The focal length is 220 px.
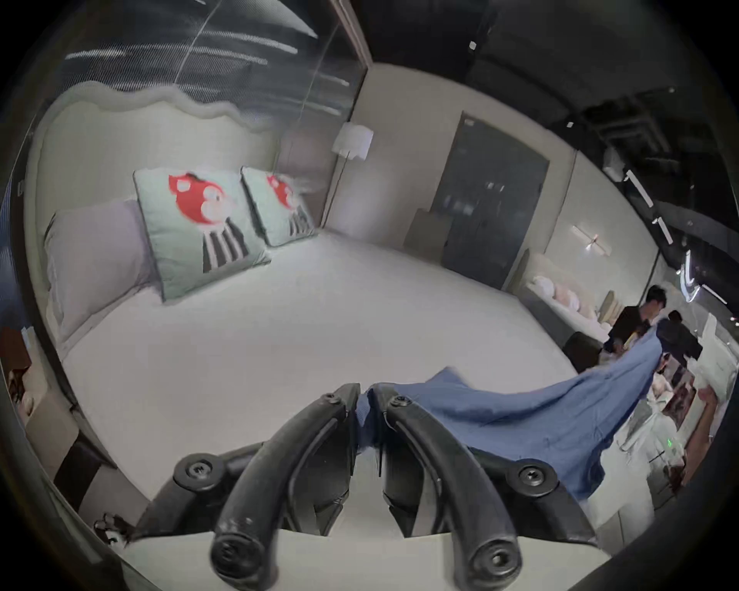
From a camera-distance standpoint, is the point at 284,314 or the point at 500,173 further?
the point at 500,173

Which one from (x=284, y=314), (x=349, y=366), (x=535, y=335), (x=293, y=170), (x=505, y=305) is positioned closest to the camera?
(x=349, y=366)

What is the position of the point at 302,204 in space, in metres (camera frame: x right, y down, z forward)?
(-0.368, -0.497, 1.092)

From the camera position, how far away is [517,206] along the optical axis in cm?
241.6

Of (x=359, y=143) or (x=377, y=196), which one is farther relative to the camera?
(x=377, y=196)

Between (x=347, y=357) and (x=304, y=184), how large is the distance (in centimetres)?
202.9

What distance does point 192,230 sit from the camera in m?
0.44

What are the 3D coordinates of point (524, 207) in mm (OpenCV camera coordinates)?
(2148, -1220, 2397)

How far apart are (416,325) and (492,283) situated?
283.5 centimetres

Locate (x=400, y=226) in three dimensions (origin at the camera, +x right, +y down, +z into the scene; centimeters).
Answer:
(40.2, -91.4, 281.4)

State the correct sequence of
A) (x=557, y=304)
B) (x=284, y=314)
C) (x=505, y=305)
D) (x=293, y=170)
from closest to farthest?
(x=284, y=314), (x=505, y=305), (x=293, y=170), (x=557, y=304)

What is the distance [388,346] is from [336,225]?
2.68 meters

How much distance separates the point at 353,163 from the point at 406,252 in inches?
63.52

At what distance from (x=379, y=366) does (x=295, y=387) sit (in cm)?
18.7

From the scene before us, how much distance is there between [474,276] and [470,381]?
2798 mm

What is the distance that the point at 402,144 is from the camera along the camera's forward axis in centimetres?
236.4

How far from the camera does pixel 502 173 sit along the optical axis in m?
2.28

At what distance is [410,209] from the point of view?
2705 millimetres

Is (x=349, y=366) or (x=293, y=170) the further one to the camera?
(x=293, y=170)

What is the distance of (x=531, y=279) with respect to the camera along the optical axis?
99.52 inches

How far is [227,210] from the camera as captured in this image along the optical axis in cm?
56.2

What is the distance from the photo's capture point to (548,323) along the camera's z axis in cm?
183.4

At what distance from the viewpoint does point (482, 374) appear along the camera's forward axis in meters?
0.52
